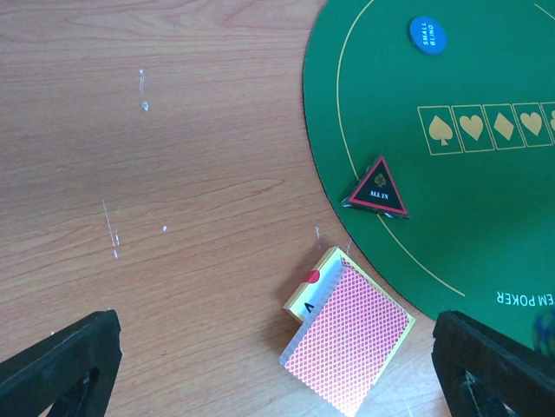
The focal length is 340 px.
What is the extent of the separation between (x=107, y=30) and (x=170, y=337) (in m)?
0.263

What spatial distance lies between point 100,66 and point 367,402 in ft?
1.170

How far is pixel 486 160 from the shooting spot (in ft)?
1.201

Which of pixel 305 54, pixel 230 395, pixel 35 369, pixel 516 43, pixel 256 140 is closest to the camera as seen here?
pixel 35 369

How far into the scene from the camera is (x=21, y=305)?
0.231m

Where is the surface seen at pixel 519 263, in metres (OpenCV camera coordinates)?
(0.253, 0.055, 0.346)

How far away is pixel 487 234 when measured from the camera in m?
0.344

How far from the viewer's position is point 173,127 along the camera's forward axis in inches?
11.33

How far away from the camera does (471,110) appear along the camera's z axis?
37.7cm

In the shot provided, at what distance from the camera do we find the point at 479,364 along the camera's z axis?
74 mm

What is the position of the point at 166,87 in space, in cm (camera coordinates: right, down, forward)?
(-9.4, -10.7, 29.4)

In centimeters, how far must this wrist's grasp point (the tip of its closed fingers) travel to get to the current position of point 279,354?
18.8

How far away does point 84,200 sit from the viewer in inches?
10.12

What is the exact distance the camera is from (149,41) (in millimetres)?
300

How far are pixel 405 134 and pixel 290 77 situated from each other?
130 mm

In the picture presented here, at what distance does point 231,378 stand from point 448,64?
395 millimetres

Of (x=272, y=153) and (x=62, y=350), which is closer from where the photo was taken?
(x=62, y=350)

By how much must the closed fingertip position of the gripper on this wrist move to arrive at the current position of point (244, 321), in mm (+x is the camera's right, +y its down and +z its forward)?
(-24, 52, 171)

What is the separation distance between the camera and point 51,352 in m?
0.068

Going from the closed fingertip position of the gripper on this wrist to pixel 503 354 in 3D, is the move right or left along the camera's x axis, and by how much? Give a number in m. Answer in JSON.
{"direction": "right", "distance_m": 0.045}

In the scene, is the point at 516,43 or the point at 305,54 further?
the point at 516,43

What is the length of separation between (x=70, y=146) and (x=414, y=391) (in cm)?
34.7

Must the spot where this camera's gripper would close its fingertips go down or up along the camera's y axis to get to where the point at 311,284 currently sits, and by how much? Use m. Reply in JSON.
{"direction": "down", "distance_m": 0.023}

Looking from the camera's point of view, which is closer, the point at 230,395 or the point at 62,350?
the point at 62,350

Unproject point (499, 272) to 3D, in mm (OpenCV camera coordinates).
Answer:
(225, 62, 337)

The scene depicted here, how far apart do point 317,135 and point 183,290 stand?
18.2 cm

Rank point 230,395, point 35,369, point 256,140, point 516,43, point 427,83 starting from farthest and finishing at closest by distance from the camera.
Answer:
point 516,43
point 427,83
point 256,140
point 230,395
point 35,369
